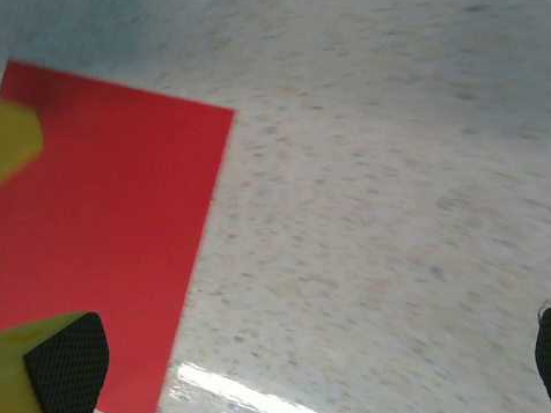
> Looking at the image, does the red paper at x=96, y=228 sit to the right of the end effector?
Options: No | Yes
No
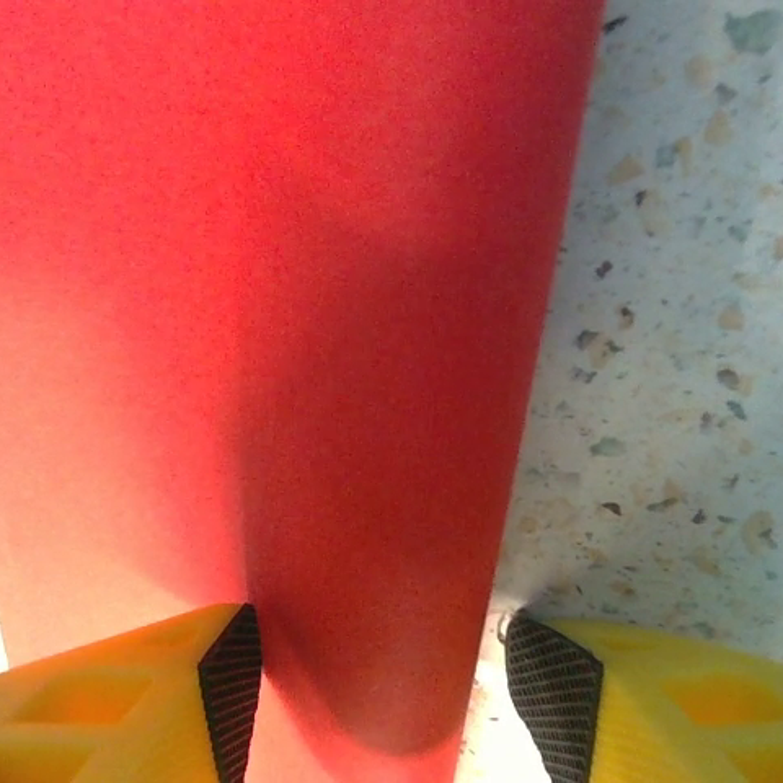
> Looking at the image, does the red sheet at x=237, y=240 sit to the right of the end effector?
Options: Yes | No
No
